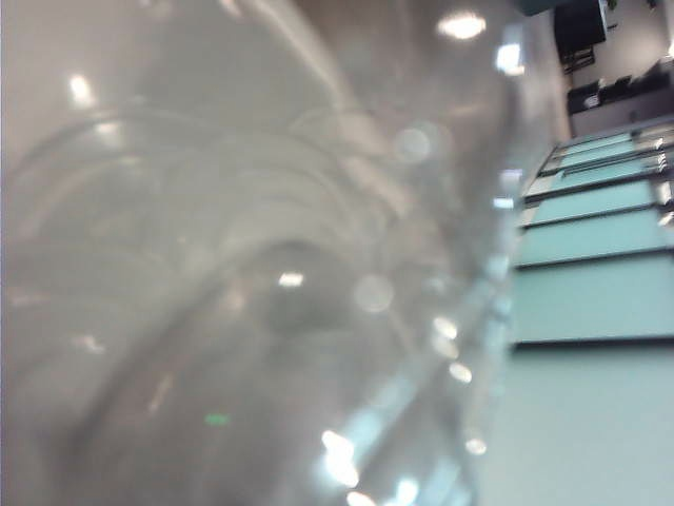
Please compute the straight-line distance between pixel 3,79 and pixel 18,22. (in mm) 26 mm
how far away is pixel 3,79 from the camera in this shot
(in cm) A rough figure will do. 19 cm
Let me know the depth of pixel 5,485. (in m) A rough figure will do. 0.17 m
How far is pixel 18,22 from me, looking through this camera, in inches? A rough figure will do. 8 in
